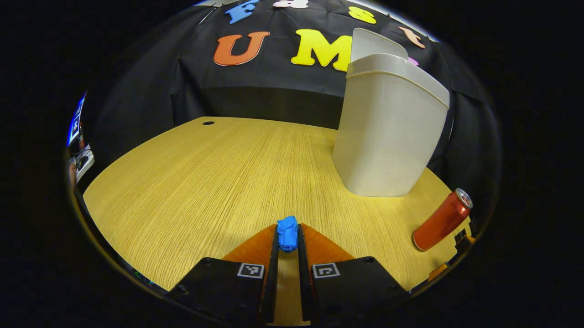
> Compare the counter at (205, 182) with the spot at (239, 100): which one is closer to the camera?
counter at (205, 182)
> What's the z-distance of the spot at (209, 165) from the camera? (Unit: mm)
248
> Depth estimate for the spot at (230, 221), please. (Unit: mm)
154
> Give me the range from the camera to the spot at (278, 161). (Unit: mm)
293
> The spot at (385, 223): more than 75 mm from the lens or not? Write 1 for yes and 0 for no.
1
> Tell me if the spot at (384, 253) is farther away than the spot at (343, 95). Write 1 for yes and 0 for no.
0
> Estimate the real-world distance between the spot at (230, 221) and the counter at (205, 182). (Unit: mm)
95
